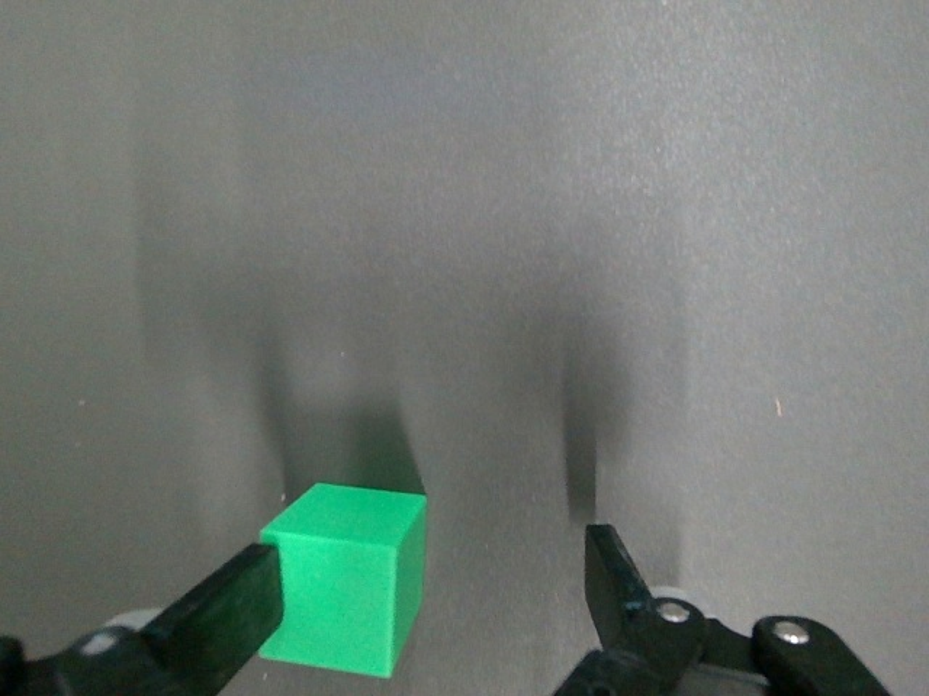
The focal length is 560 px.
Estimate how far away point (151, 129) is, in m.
0.165
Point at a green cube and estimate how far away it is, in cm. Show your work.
Location: (349, 577)
Opposite edges: (329, 669), (350, 486)
Apparent size = sqrt((350 - 329)^2 + (669 - 486)^2) = 184 px
Actual size ≈ 4.8 cm
Distance = focal length * actual size / apparent size = 560 * 4.8 / 184 = 14.6 cm
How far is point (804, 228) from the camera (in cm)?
14.6
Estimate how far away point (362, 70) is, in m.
0.156
